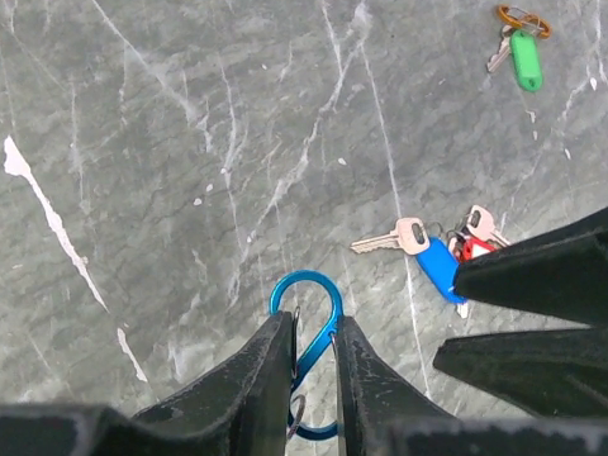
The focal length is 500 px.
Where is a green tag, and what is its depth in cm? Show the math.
Position in the image: (523, 43)
Opposite edges: (520, 31), (533, 92)
Apparent size = sqrt((533 - 520)^2 + (92 - 31)^2) = 62 px
Real size: about 4.9 cm
Distance = focal length * real size / apparent size = 500 * 4.9 / 62 = 39.5 cm
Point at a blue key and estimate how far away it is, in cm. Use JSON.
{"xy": [436, 261], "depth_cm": 31.8}
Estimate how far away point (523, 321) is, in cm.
33.9
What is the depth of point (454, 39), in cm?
36.2
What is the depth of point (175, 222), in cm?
27.2
